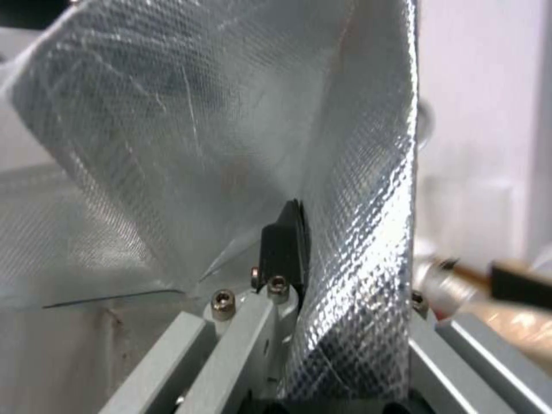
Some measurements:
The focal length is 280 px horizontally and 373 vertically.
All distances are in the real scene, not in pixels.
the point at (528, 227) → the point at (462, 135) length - 0.273 m
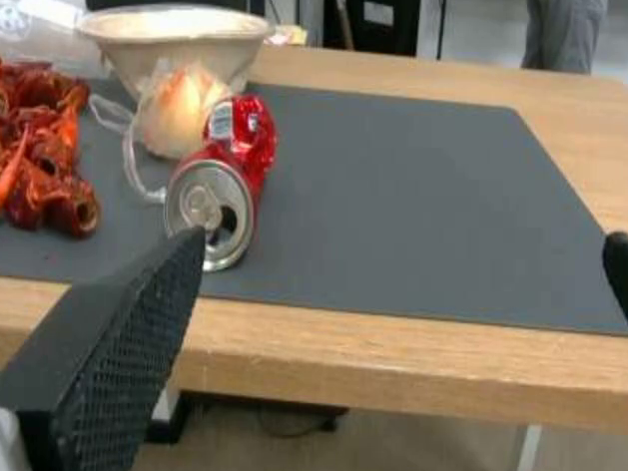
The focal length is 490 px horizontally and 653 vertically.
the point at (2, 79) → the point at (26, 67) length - 0.066 m
